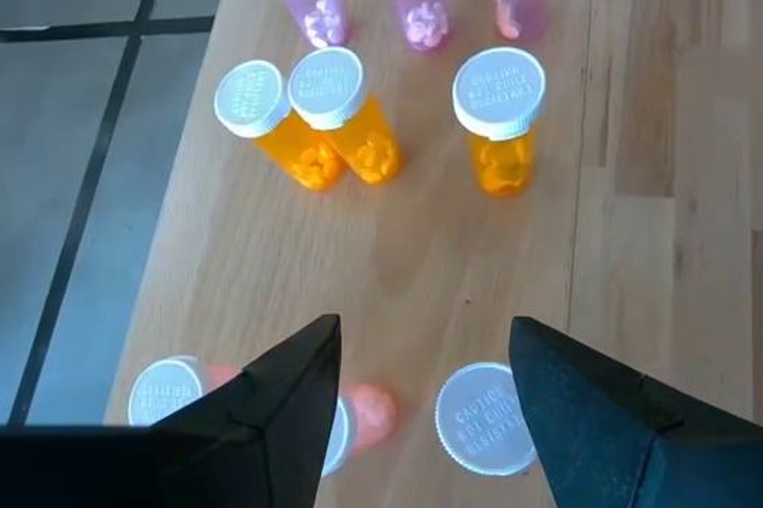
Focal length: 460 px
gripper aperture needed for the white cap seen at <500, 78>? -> Roughly 2.5 centimeters
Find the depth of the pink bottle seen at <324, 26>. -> Roughly 21.4 centimeters
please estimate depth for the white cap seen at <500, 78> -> Roughly 13.0 centimeters
